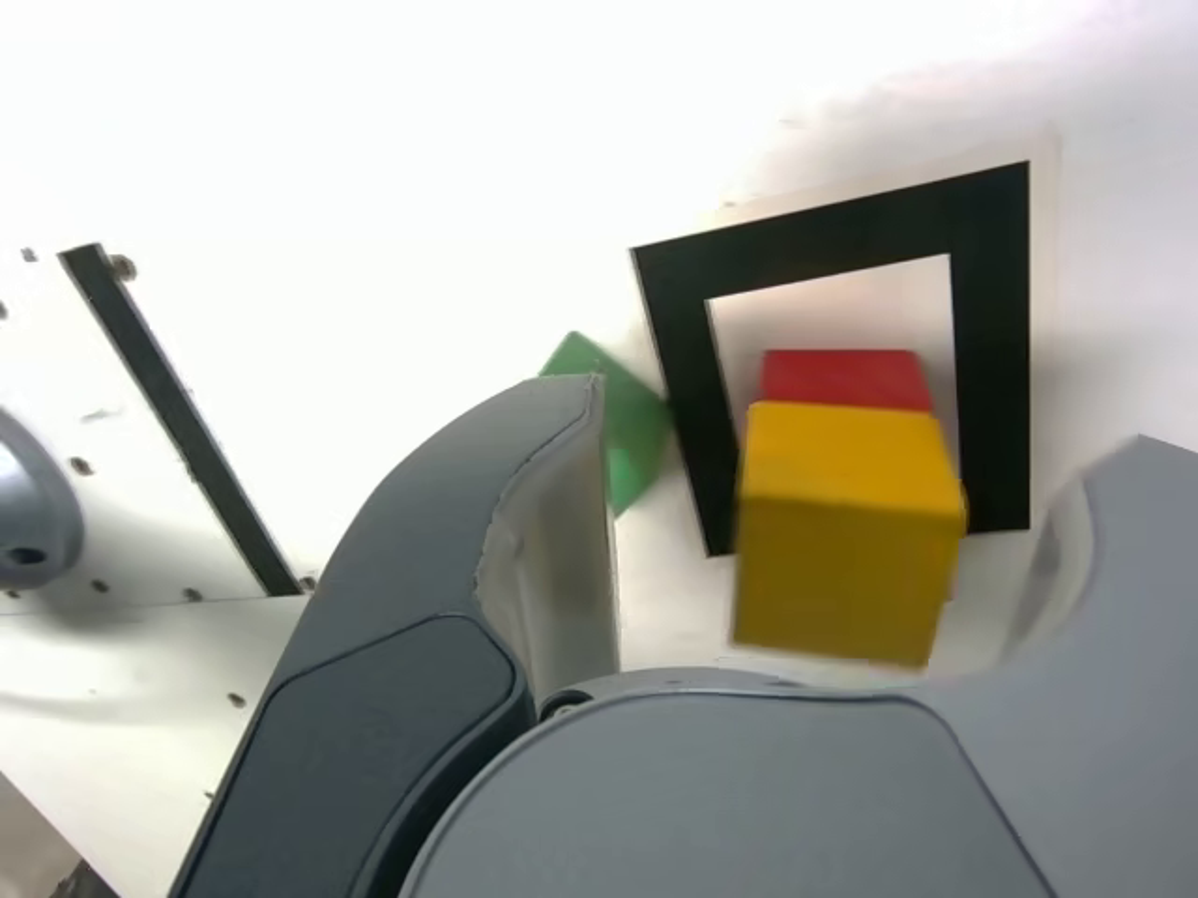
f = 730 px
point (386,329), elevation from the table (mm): 0
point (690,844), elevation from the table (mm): 167
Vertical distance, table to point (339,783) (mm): 165
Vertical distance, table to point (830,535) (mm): 77
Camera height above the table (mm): 197
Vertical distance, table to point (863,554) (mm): 77
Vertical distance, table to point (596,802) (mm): 165
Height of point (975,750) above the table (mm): 156
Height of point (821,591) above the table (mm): 77
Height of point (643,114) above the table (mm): 0
